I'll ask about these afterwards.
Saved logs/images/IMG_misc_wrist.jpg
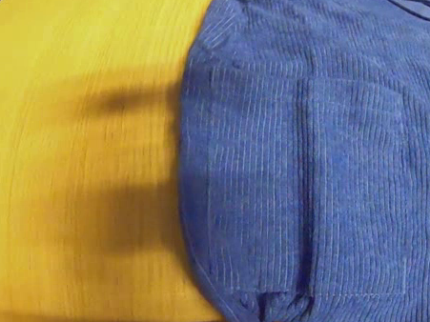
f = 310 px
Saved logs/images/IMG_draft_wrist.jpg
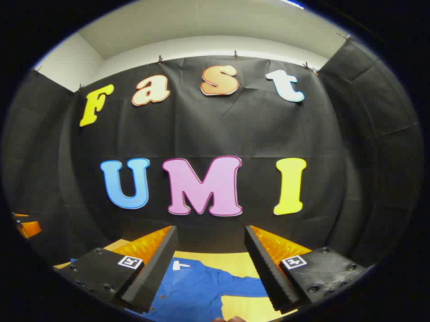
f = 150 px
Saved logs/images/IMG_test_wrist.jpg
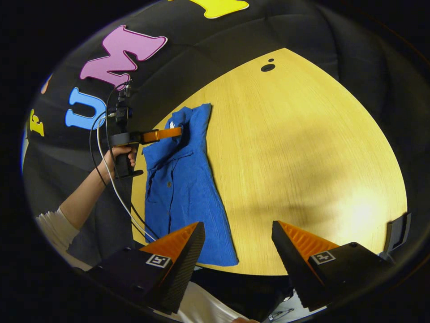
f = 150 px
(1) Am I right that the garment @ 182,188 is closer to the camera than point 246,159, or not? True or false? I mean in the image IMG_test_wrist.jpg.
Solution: false
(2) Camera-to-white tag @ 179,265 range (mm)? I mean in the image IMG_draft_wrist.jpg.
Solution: approximately 516 mm
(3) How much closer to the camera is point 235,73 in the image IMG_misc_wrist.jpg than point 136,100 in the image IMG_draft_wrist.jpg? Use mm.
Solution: 481 mm
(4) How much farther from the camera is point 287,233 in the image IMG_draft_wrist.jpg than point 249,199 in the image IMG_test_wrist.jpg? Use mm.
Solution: 326 mm
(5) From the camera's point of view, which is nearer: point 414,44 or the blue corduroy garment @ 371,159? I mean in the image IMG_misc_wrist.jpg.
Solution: the blue corduroy garment @ 371,159
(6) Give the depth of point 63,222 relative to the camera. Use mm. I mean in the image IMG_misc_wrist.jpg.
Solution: approximately 170 mm
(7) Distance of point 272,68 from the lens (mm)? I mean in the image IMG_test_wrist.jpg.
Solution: approximately 370 mm
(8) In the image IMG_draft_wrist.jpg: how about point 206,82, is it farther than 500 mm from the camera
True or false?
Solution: true
